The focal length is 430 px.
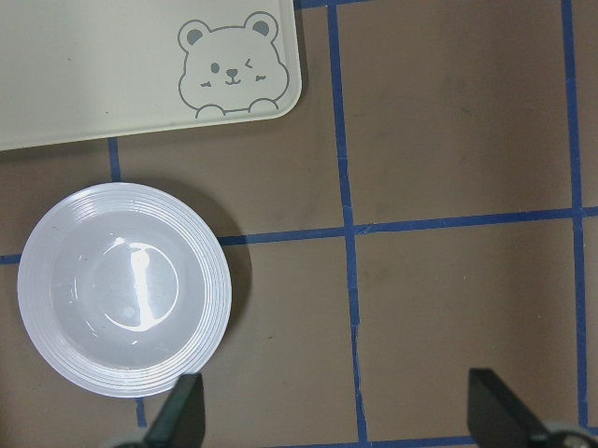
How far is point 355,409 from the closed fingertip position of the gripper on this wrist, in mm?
359

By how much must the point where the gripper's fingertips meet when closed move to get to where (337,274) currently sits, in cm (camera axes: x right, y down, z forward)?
(2.8, -0.2, 31.1)

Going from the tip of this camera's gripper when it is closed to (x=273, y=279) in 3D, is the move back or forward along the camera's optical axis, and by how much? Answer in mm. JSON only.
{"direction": "forward", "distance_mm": 315}

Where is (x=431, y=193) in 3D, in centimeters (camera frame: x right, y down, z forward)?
(13.8, -3.2, 46.0)

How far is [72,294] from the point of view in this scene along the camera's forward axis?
0.467 metres

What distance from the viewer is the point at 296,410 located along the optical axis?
0.486m

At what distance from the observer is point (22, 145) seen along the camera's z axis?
1.532 feet

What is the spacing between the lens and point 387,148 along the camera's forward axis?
458 millimetres

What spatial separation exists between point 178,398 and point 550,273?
45.0 centimetres

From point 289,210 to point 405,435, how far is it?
0.283 meters

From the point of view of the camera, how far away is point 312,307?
0.475 metres

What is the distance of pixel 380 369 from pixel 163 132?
34.9cm

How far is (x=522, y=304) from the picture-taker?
46.6 centimetres

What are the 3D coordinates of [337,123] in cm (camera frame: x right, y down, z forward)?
(3.9, -10.6, 45.7)

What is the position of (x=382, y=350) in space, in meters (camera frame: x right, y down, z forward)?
(0.089, 0.139, 0.476)

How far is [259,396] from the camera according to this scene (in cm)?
48.7

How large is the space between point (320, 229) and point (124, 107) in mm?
245

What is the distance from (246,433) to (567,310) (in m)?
0.378

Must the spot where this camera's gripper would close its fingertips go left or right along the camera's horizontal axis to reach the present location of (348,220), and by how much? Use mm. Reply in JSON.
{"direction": "right", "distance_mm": 39}

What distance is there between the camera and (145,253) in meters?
0.473

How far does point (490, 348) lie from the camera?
1.547 feet

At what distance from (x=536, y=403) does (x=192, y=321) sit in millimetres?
387
